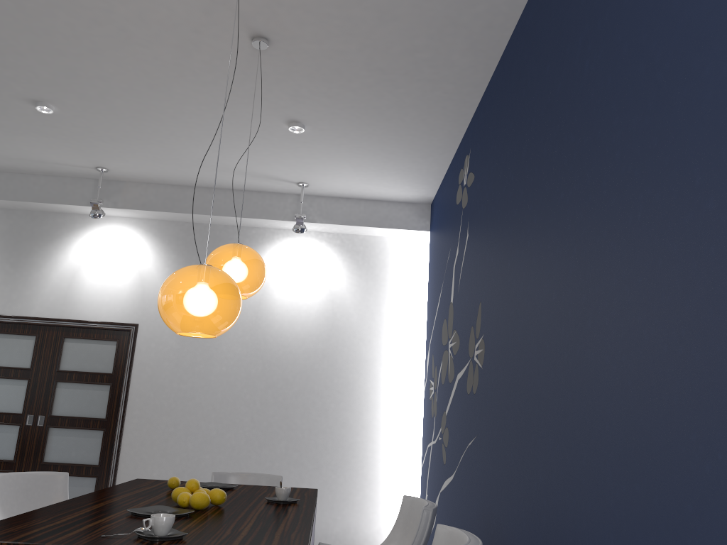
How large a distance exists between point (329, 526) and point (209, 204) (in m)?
3.47

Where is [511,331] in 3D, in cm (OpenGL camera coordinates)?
(78, -31, -331)

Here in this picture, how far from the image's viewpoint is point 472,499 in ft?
12.8

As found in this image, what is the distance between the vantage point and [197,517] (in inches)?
102

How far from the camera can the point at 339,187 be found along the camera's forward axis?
20.9ft

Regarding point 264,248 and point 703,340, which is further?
point 264,248

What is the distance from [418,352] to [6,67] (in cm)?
443

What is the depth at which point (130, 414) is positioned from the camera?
6.33 meters

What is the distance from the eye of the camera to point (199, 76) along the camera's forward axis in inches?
174

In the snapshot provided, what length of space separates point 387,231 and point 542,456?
424 centimetres

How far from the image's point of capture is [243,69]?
14.1 feet

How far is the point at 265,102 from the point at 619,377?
3520 mm

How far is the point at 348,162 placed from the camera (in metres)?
5.75

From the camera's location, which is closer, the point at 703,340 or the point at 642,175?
the point at 703,340

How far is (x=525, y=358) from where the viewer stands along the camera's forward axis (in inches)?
120

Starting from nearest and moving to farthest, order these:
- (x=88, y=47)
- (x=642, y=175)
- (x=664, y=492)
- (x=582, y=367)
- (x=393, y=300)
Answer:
(x=664, y=492) < (x=642, y=175) < (x=582, y=367) < (x=88, y=47) < (x=393, y=300)

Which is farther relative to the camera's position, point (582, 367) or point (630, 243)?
point (582, 367)

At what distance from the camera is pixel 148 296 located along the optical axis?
21.7 ft

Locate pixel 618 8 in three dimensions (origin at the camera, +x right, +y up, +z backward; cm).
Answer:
(91, 94, -224)

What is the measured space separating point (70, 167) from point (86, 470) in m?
3.01

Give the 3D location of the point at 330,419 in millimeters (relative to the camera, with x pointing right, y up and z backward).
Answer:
(-337, -1503, -6423)

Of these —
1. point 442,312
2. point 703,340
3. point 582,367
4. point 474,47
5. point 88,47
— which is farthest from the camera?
point 442,312

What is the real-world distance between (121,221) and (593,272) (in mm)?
5680
